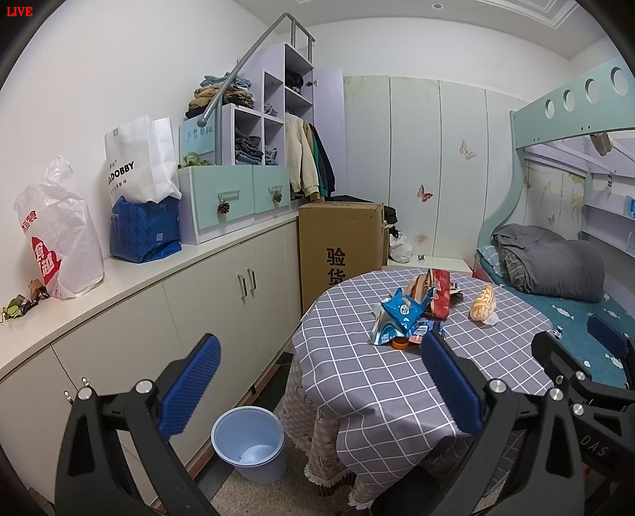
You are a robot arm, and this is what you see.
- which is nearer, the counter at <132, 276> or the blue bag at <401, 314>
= blue bag
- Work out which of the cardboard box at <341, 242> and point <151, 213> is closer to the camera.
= point <151, 213>
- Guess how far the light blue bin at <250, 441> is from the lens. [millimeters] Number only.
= 765
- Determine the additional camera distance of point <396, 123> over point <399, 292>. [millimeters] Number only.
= 1134
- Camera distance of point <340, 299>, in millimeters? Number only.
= 571
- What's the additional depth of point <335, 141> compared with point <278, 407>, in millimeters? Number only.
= 707
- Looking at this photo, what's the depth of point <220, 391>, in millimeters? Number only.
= 836
